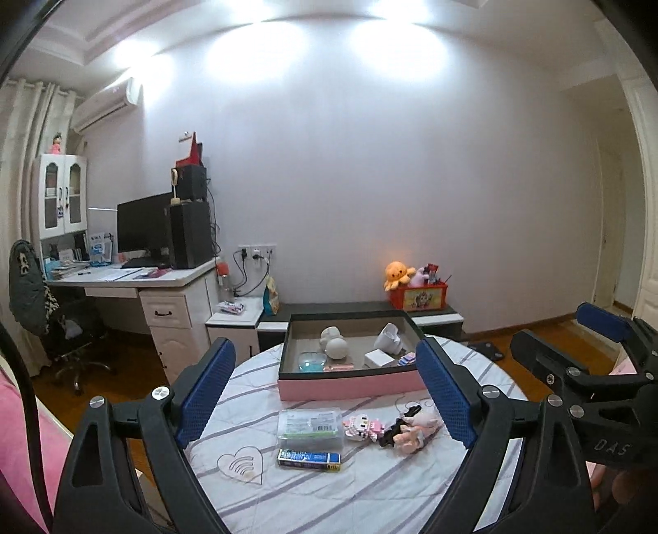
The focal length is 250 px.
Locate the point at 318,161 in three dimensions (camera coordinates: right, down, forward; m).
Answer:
(-0.029, -0.650, 1.415)

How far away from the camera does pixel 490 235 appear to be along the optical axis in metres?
1.512

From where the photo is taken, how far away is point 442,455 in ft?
0.764

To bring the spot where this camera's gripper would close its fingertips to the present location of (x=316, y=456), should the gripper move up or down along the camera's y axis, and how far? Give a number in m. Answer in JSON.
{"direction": "down", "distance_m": 0.191}

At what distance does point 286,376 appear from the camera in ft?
1.181

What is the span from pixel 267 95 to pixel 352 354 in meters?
1.585

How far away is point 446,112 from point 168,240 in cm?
190.9

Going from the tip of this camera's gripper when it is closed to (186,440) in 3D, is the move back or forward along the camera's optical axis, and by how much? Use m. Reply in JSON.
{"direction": "back", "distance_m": 0.068}

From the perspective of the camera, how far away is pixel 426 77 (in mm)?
1272

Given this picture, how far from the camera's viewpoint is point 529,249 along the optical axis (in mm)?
1534

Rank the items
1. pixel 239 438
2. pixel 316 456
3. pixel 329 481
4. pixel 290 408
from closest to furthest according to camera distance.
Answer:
pixel 329 481, pixel 316 456, pixel 239 438, pixel 290 408

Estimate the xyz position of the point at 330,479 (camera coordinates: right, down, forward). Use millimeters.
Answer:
(8, 243, 221)

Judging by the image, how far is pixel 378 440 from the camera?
0.275 m

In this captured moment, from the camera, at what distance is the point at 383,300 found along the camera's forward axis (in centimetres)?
160.4

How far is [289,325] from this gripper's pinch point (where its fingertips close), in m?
0.423

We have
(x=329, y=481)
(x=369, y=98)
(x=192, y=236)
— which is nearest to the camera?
(x=329, y=481)

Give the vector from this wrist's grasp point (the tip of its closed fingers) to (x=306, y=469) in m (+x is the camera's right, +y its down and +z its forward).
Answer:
(-0.020, 0.206, 0.105)

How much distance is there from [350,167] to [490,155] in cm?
105.8

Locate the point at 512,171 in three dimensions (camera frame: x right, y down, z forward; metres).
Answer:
(1.430, -0.746, 1.406)

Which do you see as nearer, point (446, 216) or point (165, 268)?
point (165, 268)

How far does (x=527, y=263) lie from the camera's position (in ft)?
5.120

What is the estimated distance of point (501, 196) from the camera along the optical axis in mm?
1449

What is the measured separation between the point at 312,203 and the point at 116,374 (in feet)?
5.951

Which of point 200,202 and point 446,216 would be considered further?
point 446,216

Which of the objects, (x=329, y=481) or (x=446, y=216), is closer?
(x=329, y=481)

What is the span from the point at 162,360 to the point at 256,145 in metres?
1.380

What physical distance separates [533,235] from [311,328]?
6.570 ft
